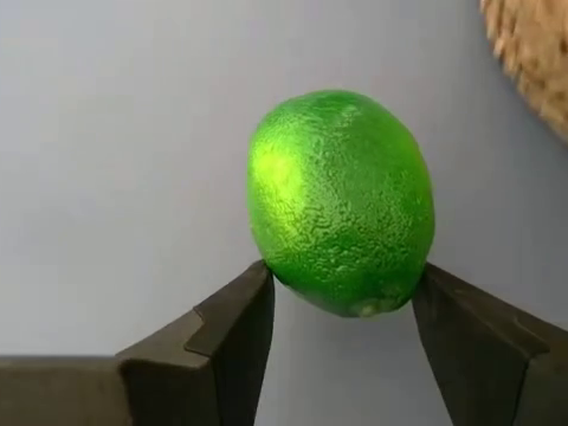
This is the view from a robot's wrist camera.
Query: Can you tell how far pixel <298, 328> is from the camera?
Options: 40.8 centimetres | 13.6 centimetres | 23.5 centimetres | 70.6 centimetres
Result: 13.6 centimetres
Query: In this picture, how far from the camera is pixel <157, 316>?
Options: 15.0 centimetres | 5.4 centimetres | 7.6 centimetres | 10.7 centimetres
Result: 15.0 centimetres
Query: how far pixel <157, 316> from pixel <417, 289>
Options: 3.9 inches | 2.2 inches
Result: 3.9 inches
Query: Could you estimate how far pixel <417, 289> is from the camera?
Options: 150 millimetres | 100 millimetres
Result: 100 millimetres
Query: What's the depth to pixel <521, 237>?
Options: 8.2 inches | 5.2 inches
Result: 5.2 inches
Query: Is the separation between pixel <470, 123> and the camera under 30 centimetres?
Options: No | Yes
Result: Yes
